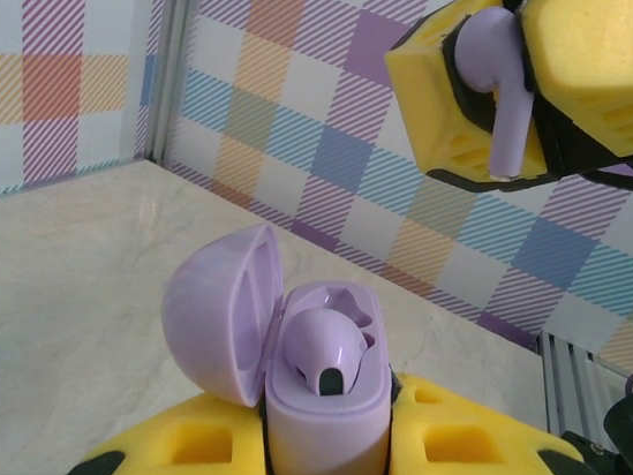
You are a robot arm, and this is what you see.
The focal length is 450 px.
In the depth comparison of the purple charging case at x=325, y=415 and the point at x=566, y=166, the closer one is the purple charging case at x=325, y=415.
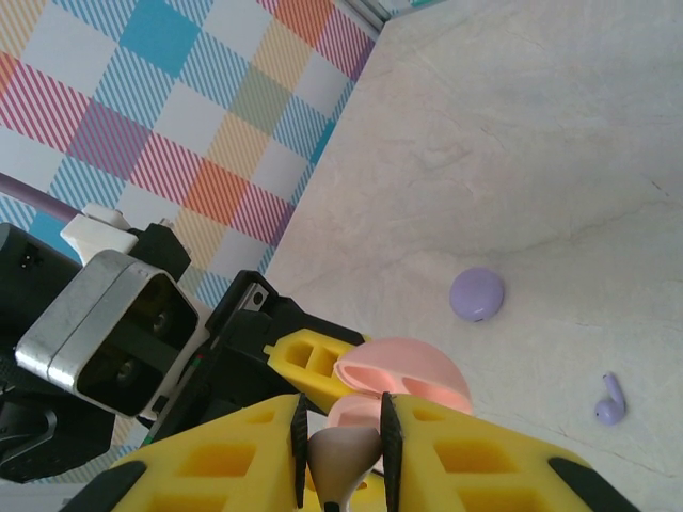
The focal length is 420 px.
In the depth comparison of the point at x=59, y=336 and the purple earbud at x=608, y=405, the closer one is the point at x=59, y=336.
